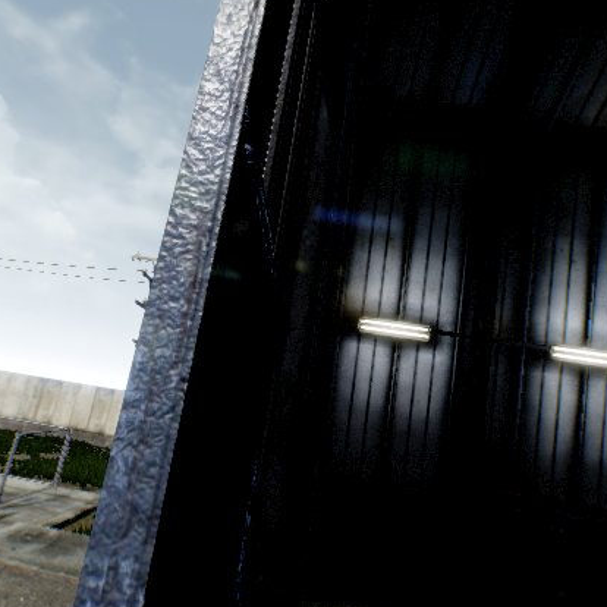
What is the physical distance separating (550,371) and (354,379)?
464cm

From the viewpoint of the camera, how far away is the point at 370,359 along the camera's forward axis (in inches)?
469

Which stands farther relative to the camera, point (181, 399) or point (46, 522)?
point (46, 522)

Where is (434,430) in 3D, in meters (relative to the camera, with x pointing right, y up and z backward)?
(3.11, -2.96, -11.92)

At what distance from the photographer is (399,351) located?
1190 cm

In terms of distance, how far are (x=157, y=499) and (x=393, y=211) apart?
1100 centimetres

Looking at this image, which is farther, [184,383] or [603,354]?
[603,354]

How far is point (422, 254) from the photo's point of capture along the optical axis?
11.8 m

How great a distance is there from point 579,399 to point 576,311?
2.06 meters

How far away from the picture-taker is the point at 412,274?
38.9ft

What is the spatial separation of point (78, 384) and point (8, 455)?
8.55m

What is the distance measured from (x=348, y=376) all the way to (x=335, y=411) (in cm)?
91

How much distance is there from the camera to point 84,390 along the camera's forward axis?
105 feet

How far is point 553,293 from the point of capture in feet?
38.7

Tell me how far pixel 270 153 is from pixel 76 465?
2290 centimetres

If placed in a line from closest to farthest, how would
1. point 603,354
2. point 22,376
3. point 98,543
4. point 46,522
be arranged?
point 98,543 → point 603,354 → point 46,522 → point 22,376

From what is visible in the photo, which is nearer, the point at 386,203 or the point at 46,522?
the point at 386,203

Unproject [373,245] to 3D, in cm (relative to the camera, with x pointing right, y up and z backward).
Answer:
(173, 151, -1187)

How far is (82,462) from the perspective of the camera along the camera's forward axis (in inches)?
938

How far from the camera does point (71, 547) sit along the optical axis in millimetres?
11158

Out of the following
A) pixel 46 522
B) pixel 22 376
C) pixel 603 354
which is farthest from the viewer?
pixel 22 376

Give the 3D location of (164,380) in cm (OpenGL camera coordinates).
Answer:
(-50, -27, -170)

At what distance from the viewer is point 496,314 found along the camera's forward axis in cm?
1184
